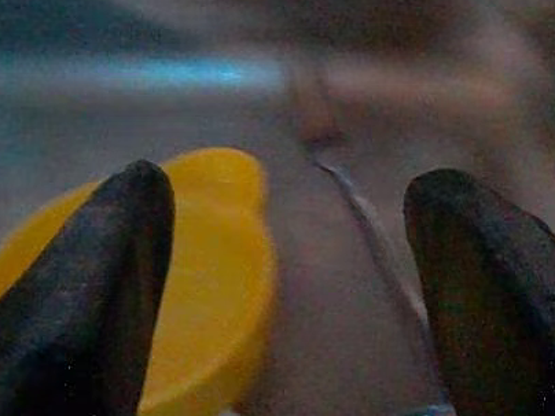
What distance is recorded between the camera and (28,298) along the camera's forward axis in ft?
0.204

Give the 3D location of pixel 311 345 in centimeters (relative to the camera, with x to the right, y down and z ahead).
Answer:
(1.4, 5.9, 24.9)

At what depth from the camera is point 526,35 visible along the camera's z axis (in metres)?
0.246

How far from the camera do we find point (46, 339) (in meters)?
0.057

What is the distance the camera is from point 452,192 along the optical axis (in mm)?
88

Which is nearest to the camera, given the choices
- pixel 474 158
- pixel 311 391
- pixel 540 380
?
pixel 540 380

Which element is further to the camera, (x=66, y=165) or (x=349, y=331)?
(x=66, y=165)

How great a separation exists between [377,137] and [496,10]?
0.085 metres

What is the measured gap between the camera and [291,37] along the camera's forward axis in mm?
279

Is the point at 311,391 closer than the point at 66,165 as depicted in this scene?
Yes

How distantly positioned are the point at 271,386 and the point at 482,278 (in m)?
0.178

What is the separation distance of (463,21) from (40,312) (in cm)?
24.7

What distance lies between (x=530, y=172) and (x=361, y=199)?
0.079 metres

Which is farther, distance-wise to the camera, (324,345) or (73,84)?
(73,84)

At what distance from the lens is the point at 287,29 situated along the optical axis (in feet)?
0.903

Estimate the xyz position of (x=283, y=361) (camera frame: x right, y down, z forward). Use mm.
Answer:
(2, 65, 244)

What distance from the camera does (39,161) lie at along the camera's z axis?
0.948ft

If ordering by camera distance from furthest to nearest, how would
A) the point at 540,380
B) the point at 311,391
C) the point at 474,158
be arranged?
the point at 474,158, the point at 311,391, the point at 540,380

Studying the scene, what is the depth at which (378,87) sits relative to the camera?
294mm

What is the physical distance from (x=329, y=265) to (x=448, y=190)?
0.594ft

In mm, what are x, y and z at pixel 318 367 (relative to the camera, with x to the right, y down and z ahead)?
(16, 67, 244)

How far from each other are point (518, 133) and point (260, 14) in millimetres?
137

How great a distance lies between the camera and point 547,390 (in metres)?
0.065
